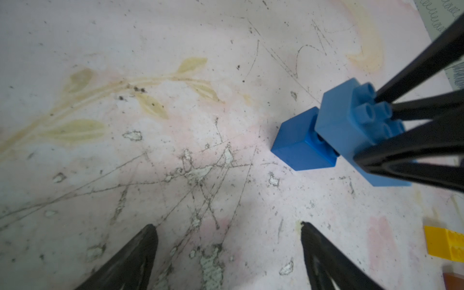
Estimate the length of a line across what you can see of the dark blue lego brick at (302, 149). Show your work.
Actual size ≈ 4.2 cm
Edges: (290, 119), (310, 168)
Size in pixels = √((310 - 290)² + (168 - 119)²) = 53 px
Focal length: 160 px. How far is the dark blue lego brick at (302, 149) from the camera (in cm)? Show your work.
Distance = focal length × actual size / size in pixels = 160 × 4.2 / 53 = 12.7 cm
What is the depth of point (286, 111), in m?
0.163
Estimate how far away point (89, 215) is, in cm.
8.9
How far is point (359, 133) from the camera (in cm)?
8.5
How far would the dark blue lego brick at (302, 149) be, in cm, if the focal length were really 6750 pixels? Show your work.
Distance = focal length × actual size / size in pixels = 6750 × 4.2 / 53 = 534.9 cm
